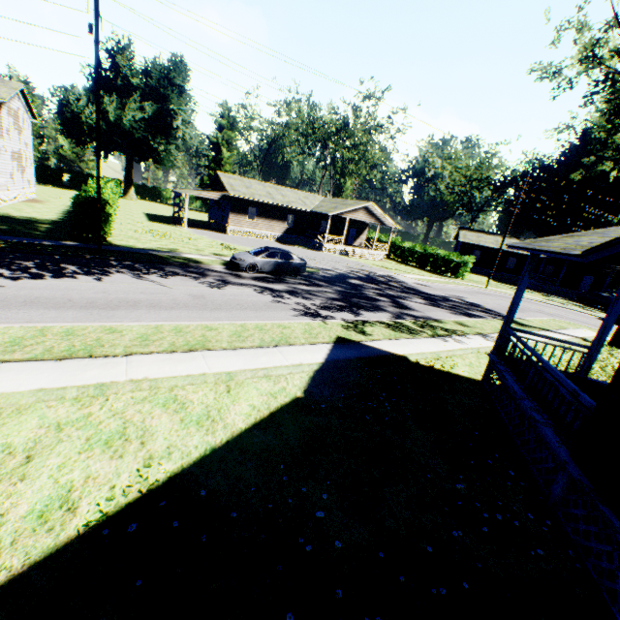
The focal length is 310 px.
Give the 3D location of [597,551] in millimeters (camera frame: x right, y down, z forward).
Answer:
(4647, 3911, 5016)

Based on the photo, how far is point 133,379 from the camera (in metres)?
6.82

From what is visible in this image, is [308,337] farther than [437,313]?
No

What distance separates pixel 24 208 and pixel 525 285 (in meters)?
35.8

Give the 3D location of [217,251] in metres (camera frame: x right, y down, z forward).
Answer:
(-7.28, -4.61, 24.39)

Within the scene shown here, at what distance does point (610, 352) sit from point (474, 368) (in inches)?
489

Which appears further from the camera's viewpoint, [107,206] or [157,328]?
[107,206]

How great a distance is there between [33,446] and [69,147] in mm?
92080

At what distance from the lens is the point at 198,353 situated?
8453 mm

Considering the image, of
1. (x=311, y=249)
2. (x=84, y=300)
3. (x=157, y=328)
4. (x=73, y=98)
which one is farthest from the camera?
(x=73, y=98)

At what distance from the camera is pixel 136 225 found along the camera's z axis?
96.4ft

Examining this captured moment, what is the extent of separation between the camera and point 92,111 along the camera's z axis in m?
51.4

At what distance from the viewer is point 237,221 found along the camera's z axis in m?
35.7

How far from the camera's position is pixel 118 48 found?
48.2 m

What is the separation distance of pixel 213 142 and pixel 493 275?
5639cm

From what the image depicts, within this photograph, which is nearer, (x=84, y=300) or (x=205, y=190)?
(x=84, y=300)

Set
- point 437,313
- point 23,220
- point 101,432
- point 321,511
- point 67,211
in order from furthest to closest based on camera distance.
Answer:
point 67,211 → point 23,220 → point 437,313 → point 101,432 → point 321,511

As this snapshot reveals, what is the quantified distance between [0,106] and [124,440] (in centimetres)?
3423

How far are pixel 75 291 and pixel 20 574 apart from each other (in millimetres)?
10121

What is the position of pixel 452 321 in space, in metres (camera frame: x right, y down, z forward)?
(7.90, 0.62, 17.14)

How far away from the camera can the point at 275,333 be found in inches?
422

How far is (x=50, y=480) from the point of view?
4422 millimetres

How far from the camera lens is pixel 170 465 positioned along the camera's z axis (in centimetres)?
503
